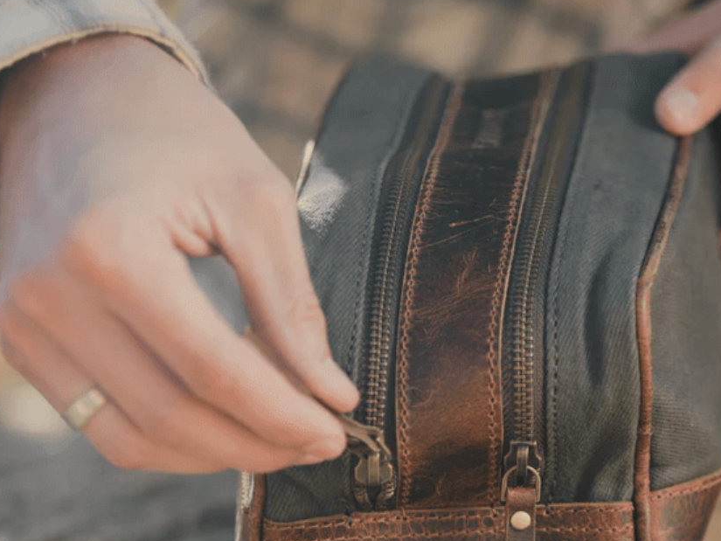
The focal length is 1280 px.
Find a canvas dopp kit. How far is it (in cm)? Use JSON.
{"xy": [502, 389], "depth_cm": 33.3}
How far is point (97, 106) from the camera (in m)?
0.299
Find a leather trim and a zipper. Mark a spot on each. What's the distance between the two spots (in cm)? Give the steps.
Leather trim: at (462, 294), depth: about 33.6 cm
Zipper: at (529, 291), depth: about 33.6 cm
Offset in the image plane: about 1.8 cm
Depth offset = 33.6 - 33.6 = 0.0 cm
Total distance = sqrt(offset in the image plane^2 + depth offset^2) = sqrt(1.8^2 + 0.0^2) = 1.8 cm
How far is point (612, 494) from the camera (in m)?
0.334
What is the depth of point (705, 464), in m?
0.353
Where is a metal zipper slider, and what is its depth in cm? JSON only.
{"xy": [370, 465], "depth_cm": 33.2}
